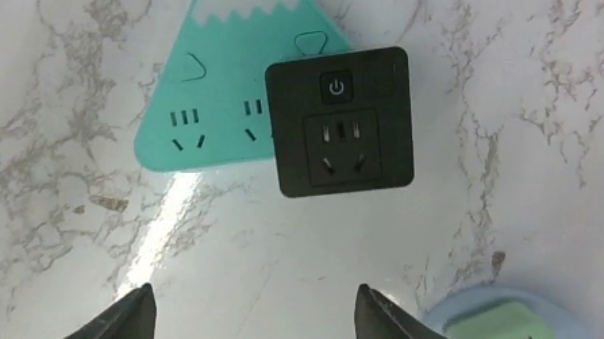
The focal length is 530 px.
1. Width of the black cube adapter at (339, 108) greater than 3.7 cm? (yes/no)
Yes
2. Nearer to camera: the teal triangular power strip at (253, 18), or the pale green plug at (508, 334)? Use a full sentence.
The teal triangular power strip at (253, 18) and the pale green plug at (508, 334) differ in depth, and the closer of them is the pale green plug.
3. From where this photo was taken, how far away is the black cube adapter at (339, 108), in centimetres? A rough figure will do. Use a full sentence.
The camera sees the black cube adapter at (339, 108) at a depth of 22 cm.
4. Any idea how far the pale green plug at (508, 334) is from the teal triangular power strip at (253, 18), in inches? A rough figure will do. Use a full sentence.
The distance separating the pale green plug at (508, 334) and the teal triangular power strip at (253, 18) is roughly 8 in.
